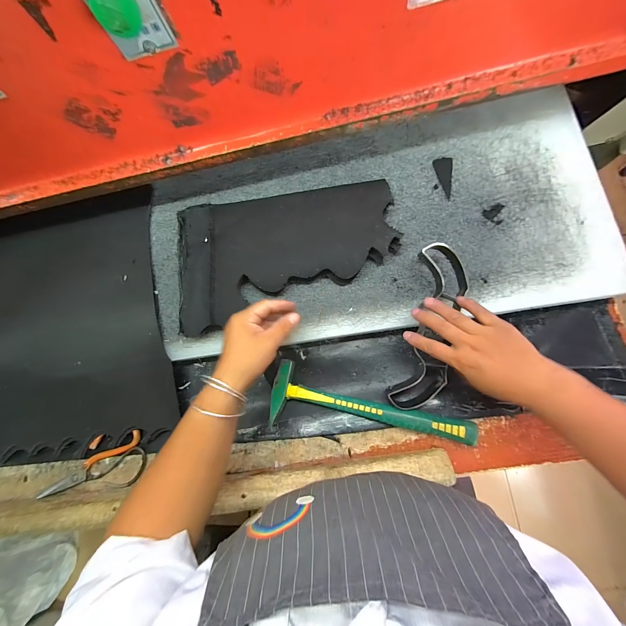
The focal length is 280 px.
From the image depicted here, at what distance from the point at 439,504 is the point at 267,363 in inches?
8.77

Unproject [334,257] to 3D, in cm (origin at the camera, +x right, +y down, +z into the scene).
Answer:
(3.3, -8.7, 43.3)

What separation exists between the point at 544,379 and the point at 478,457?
0.172 meters

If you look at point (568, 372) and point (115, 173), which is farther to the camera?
point (115, 173)

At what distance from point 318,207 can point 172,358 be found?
350mm

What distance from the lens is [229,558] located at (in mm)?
219

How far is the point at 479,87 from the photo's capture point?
1.243ft

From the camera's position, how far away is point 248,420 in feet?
1.522

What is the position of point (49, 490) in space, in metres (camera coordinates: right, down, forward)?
(-0.451, 0.303, 0.473)

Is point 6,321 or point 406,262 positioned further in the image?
point 6,321

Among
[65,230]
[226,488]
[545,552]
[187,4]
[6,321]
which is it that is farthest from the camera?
[65,230]

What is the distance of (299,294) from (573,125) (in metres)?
0.507

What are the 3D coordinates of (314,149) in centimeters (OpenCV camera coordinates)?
(0.3, -29.5, 49.7)

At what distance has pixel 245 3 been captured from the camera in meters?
0.271

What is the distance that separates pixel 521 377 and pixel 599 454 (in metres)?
0.095

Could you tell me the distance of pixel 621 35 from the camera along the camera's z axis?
349 mm

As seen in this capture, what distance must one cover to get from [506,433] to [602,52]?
0.525 metres

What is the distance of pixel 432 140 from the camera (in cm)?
46.6

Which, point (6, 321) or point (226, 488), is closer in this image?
point (226, 488)

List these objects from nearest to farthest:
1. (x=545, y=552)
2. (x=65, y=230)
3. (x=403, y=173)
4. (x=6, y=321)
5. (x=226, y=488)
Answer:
(x=545, y=552) → (x=226, y=488) → (x=403, y=173) → (x=6, y=321) → (x=65, y=230)

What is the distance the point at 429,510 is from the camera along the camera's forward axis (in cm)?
23.9

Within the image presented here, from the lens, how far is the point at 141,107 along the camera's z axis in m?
0.357

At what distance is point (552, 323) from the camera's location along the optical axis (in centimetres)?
42.3
